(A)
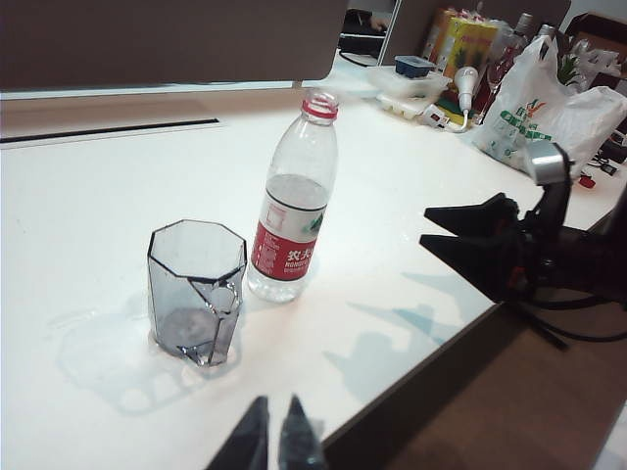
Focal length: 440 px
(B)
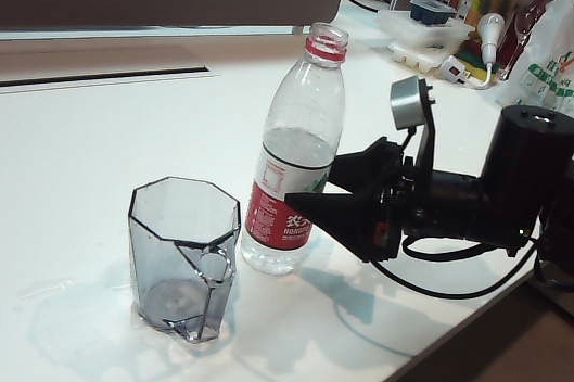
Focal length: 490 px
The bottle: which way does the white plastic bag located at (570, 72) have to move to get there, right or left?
Left

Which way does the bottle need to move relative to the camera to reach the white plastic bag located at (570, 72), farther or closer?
Farther

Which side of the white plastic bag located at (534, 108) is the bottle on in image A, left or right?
Left

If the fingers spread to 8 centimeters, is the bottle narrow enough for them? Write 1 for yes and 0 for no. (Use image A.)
1

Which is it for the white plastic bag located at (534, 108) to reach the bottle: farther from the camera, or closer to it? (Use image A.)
Closer

